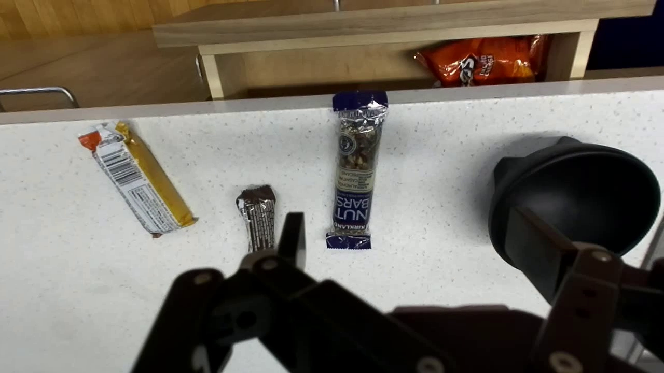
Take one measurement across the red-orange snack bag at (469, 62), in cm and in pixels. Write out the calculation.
Real size ≈ 12.7 cm
Opposite edges: (422, 65), (544, 58)
Apparent size = √((544 - 422)² + (65 - 58)²) = 122 px
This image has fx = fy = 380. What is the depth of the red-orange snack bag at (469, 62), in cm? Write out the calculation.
Distance from the camera = focal length × real size / apparent size = 380 × 12.7 / 122 = 39.6 cm
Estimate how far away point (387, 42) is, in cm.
35.1
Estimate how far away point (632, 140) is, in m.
0.323
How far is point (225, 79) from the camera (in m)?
0.401
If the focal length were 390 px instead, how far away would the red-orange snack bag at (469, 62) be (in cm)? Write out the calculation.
Distance from the camera = focal length × real size / apparent size = 390 × 12.7 / 122 = 40.6 cm
